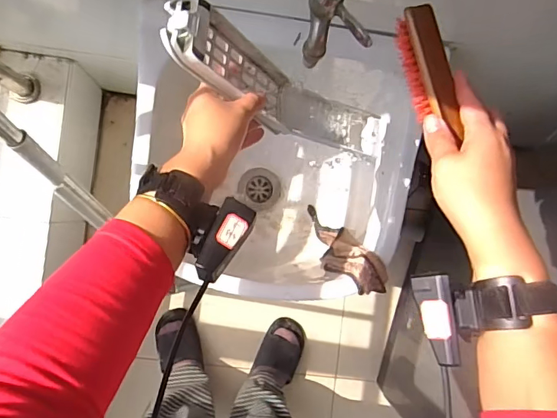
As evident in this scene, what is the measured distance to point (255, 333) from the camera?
126.2 centimetres

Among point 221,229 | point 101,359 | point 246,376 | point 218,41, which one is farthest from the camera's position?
point 246,376

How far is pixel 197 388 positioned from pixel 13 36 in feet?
2.877

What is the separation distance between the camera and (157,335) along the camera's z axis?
4.077 ft

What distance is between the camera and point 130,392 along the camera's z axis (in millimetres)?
1196

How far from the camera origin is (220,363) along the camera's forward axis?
126.5 cm

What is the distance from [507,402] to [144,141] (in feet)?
1.868

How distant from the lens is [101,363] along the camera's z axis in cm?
30.2

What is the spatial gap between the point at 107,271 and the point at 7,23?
871 mm

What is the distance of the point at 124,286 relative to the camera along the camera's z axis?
31.7 centimetres

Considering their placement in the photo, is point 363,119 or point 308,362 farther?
point 308,362

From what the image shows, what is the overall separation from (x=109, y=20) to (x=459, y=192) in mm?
994

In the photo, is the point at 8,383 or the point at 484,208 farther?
the point at 484,208

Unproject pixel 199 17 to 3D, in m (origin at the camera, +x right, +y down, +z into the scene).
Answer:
(-0.073, -0.176, 0.432)

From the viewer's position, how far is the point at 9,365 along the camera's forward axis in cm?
26.3

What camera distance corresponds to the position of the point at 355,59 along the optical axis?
39.96 inches

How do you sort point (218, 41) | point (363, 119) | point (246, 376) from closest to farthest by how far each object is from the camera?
point (218, 41), point (363, 119), point (246, 376)

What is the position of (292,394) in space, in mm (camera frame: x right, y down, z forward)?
(36, 500, 1268)

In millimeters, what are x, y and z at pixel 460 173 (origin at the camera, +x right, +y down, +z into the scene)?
(137, -26, 361)

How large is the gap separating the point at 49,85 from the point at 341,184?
66.8 cm

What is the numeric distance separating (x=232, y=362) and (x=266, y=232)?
47.2 centimetres

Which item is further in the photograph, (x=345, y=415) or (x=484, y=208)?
(x=345, y=415)

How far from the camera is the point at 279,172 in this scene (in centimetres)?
97.8
